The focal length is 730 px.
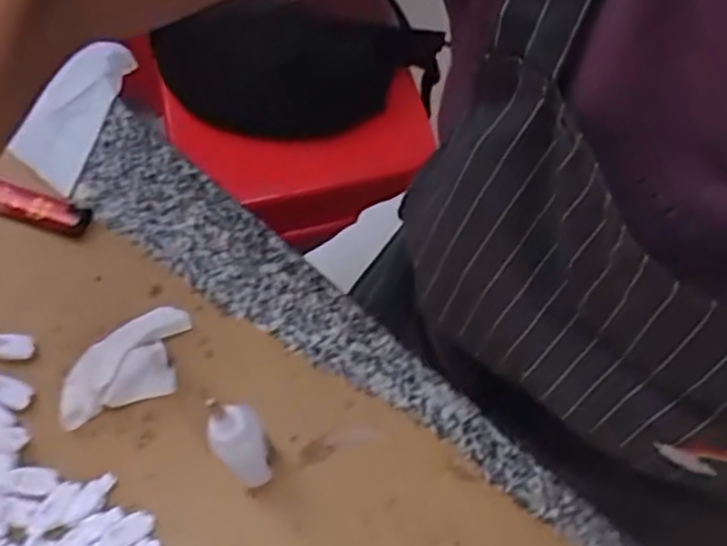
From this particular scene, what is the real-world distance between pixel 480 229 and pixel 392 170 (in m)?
0.48

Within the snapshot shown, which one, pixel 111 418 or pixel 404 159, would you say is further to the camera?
pixel 404 159

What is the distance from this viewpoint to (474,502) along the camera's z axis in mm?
350

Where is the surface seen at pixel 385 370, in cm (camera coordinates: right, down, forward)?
(1.2, 5.2, 38.5)

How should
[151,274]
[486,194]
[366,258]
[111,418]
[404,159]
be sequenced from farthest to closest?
[404,159], [366,258], [151,274], [111,418], [486,194]

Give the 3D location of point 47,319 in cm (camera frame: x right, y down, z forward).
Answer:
(-17.5, 2.6, 40.2)

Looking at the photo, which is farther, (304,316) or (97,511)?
(304,316)

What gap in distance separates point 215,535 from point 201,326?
110 mm

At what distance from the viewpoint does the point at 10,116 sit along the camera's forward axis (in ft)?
0.98

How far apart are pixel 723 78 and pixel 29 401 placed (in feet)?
1.13

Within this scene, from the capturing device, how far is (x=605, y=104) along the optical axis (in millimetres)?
227

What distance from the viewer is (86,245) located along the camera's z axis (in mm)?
424

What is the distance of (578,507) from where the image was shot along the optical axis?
1.147 ft

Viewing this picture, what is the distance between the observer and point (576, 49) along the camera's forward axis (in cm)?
22.9

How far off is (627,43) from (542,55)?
31 mm

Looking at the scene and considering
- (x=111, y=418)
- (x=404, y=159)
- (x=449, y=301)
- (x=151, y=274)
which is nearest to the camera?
(x=449, y=301)

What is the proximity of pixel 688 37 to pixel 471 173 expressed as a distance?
0.10m

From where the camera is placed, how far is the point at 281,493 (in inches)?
13.87

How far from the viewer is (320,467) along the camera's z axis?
1.176 ft

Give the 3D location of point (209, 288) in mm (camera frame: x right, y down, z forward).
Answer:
(-87, 9, 411)

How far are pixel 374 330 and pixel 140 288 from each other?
0.446ft

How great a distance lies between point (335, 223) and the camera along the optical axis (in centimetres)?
79.9

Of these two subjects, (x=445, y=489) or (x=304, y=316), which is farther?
(x=304, y=316)
